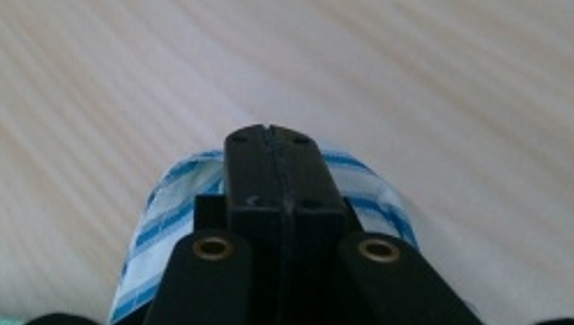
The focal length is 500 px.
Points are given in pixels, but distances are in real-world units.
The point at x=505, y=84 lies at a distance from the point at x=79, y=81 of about 14.8 cm.
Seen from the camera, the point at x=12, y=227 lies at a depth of 14.9 cm.
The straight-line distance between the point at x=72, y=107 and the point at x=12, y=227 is 4.5 cm.
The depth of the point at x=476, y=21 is 19.1 cm.
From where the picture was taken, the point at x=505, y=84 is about 18.2 cm away.
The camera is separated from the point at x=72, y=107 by 16.5 cm.
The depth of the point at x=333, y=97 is 17.5 cm.
